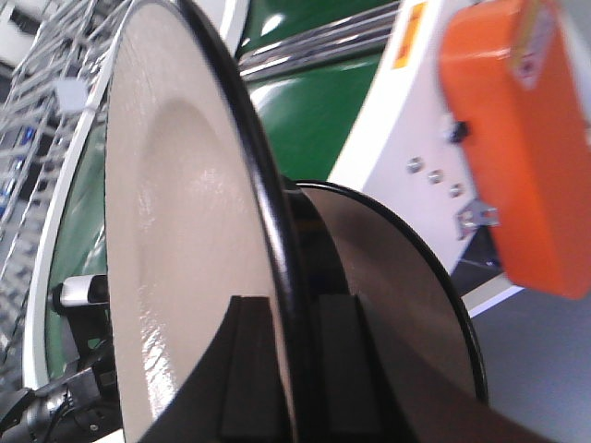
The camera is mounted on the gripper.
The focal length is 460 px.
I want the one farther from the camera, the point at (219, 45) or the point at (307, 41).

the point at (307, 41)

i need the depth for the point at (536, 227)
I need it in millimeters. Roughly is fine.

503 millimetres

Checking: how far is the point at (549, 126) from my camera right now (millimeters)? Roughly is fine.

484 millimetres

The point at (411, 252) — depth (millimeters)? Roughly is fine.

208 millimetres

